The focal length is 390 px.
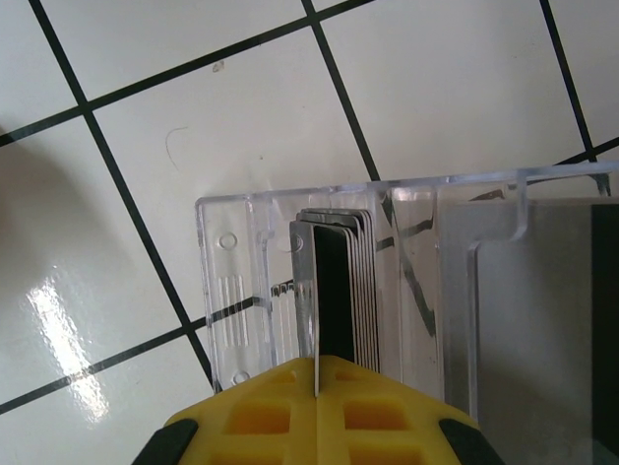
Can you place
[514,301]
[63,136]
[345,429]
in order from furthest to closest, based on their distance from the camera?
1. [63,136]
2. [514,301]
3. [345,429]

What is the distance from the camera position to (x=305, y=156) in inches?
6.52

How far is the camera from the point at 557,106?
0.176 metres

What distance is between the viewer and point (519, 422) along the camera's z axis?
9.1cm

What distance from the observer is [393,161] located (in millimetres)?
170

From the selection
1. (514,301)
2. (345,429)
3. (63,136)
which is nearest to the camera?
(345,429)

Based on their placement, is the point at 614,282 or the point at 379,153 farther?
the point at 379,153

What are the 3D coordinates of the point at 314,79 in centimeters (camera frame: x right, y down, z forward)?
(0.2, -6.4, 16.3)

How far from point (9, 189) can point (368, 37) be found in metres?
0.160

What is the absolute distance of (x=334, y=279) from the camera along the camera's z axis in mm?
95

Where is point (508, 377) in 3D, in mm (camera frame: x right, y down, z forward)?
(47, 35, 92)

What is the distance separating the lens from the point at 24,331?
0.521ft

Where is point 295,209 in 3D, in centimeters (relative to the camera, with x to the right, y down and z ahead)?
(-0.6, -1.0, 16.6)

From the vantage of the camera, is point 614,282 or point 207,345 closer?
point 614,282

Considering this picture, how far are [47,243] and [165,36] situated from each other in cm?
9.7

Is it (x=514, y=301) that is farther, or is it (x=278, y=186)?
(x=278, y=186)

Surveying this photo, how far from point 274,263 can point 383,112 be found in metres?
0.080

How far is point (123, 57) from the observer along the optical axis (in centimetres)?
15.4

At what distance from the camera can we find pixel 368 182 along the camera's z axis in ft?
0.556

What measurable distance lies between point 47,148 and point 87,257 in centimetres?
4.6

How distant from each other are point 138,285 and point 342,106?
11.5 cm

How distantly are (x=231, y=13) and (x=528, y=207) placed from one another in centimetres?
13.7

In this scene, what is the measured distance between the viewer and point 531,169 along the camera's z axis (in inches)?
6.96
